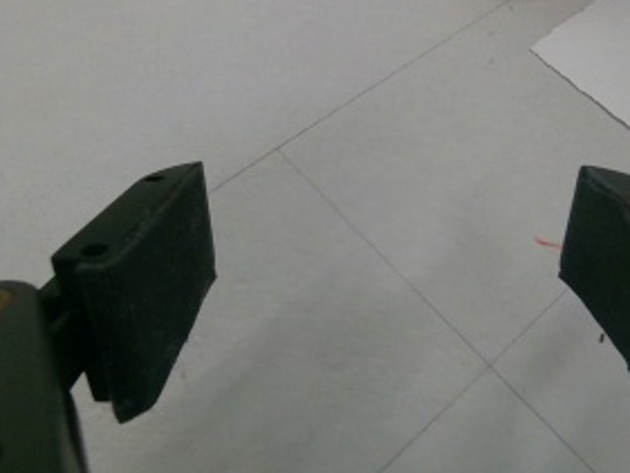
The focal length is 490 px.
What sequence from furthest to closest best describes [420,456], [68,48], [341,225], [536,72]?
[68,48]
[536,72]
[341,225]
[420,456]

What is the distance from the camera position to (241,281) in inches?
5.44

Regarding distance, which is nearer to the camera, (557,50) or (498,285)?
(498,285)

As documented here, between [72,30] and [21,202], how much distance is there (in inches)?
3.07

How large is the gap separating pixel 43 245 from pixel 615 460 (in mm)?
163

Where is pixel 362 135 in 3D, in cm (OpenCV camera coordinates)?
(1.6, -3.3, 16.0)

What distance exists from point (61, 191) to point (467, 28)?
0.501 ft

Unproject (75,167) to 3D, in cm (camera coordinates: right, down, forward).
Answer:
(-7.6, -2.2, 16.2)

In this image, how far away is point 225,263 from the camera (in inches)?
5.57

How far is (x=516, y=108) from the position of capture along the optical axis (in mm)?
161

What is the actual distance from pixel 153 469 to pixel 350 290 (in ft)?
0.212

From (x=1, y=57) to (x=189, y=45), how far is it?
69 mm

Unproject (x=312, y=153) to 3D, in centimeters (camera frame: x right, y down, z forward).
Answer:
(0.0, -2.7, 15.8)

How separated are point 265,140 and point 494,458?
11.4 centimetres

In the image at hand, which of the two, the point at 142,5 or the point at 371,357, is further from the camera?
the point at 142,5

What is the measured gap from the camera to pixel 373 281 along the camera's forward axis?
0.444ft

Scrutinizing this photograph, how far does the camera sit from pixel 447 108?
0.163 metres

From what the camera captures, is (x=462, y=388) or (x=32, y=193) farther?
(x=32, y=193)

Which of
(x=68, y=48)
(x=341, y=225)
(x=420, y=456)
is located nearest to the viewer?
(x=420, y=456)

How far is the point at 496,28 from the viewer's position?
0.590ft

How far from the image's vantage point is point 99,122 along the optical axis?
170 millimetres

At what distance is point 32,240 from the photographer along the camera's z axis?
5.89 inches

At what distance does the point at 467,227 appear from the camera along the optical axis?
141mm
